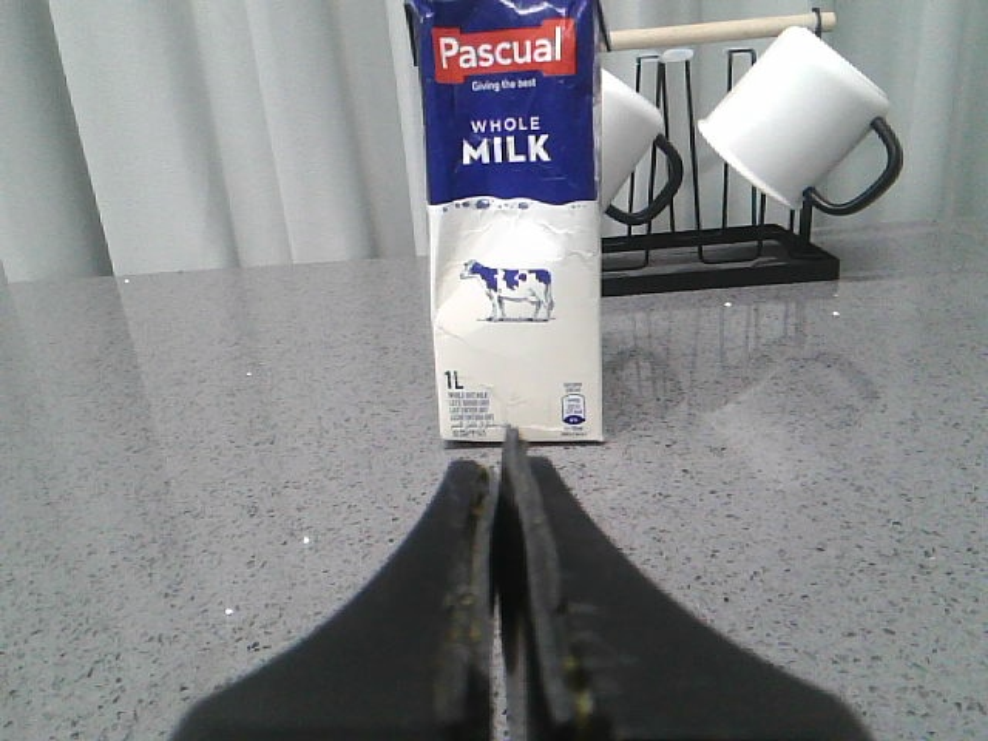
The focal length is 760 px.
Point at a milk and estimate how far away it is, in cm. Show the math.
Location: (513, 232)
Edges: (428, 227), (599, 213)
Apparent size = sqrt((599 - 428)^2 + (227 - 213)^2) = 172 px
True size ≈ 7.1 cm
Depth = focal length * true size / apparent size = 760 * 7.1 / 172 = 31.4 cm
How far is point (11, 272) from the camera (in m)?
0.735
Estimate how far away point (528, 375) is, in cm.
33.4
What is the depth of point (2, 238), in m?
0.722
